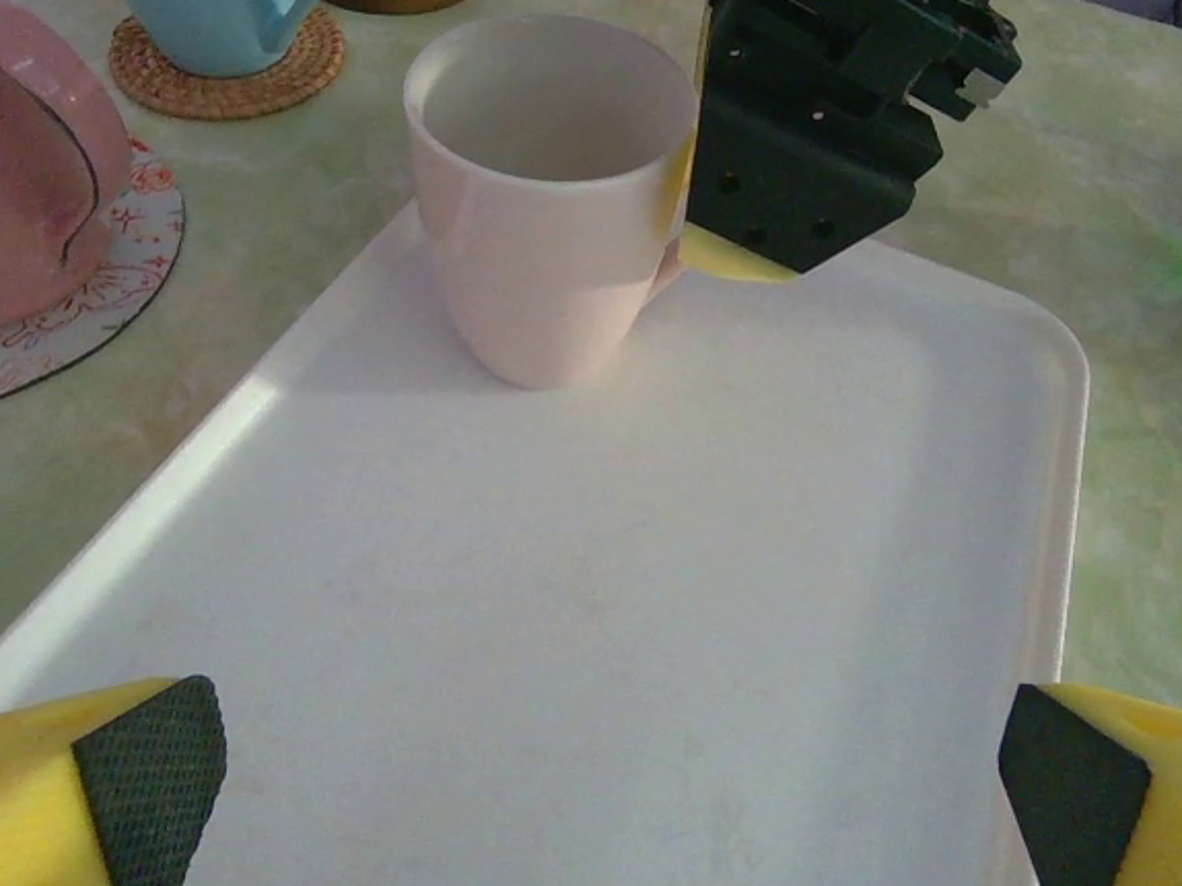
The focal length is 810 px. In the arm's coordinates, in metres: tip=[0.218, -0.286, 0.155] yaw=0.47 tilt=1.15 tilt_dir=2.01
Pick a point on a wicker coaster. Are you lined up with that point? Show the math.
Wicker coaster: pixel (143, 73)
Spot straight below the gripper: (564, 852)
Gap right in the image ~ -0.209 m
Gap up in the image ~ 0.310 m
Image right, in the arm's axes = (cos(yaw), sin(yaw)) = (cos(0.47), sin(0.47)) = (0.892, 0.453)
Image up, in the arm's axes = (-sin(yaw), cos(yaw)) = (-0.453, 0.892)
Move = gap right * image right + gap up * image up = -0.209 * (0.892, 0.453) + 0.310 * (-0.453, 0.892) = (-0.327, 0.182) m
Goal = tip + move = (0.218, -0.286) + (-0.327, 0.182) = (-0.109, -0.104) m
Length of the move = sqrt((-0.327)**2 + 0.182**2) = 0.374 m
Lined up (within 0.02 m)? 0.374 >= 0.02, so no
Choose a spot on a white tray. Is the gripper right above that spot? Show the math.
White tray: pixel (674, 635)
Spot straight below the gripper: (564, 852)
Gap right in the image ~ 0.031 m
Gap up in the image ~ 0.061 m
Image right, in the arm's axes = (cos(yaw), sin(yaw)) = (cos(0.47), sin(0.47)) = (0.892, 0.453)
Image up, in the arm's axes = (-sin(yaw), cos(yaw)) = (-0.453, 0.892)
Move = gap right * image right + gap up * image up = 0.031 * (0.892, 0.453) + 0.061 * (-0.453, 0.892) = (0.000, 0.068) m
Goal = tip + move = (0.218, -0.286) + (0.000, 0.068) = (0.218, -0.218) m
Length of the move = sqrt(0.000**2 + 0.068**2) = 0.068 m
Lined up (within 0.02 m)? 0.068 >= 0.02, so no
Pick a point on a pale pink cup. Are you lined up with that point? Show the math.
Pale pink cup: pixel (550, 124)
Spot straight below the gripper: (564, 852)
Gap right in the image ~ -0.017 m
Gap up in the image ~ 0.204 m
Image right, in the arm's axes = (cos(yaw), sin(yaw)) = (cos(0.47), sin(0.47)) = (0.892, 0.453)
Image up, in the arm's axes = (-sin(yaw), cos(yaw)) = (-0.453, 0.892)
Move = gap right * image right + gap up * image up = -0.017 * (0.892, 0.453) + 0.204 * (-0.453, 0.892) = (-0.108, 0.174) m
Goal = tip + move = (0.218, -0.286) + (-0.108, 0.174) = (0.110, -0.112) m
Length of the move = sqrt((-0.108)**2 + 0.174**2) = 0.205 m
Lined up (within 0.02 m)? 0.205 >= 0.02, so no
